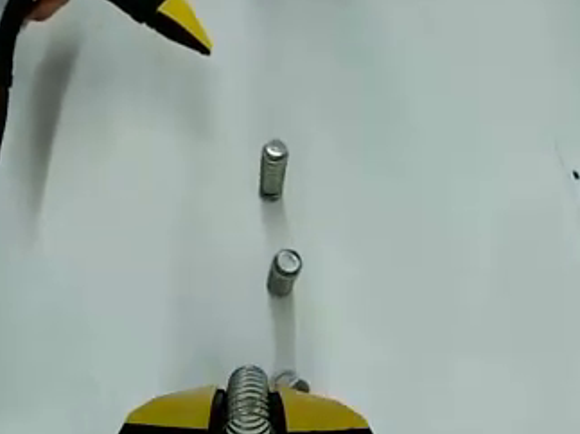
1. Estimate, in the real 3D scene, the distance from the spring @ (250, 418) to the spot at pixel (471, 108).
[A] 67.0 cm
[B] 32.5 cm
B
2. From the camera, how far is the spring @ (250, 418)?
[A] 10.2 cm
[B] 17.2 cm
A
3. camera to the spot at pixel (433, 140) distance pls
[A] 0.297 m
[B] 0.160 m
A
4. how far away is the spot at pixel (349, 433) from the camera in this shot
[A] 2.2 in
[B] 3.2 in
B
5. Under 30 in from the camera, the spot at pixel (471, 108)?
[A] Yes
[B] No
A
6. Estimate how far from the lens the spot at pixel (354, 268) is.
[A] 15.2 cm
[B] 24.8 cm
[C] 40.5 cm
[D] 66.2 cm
B
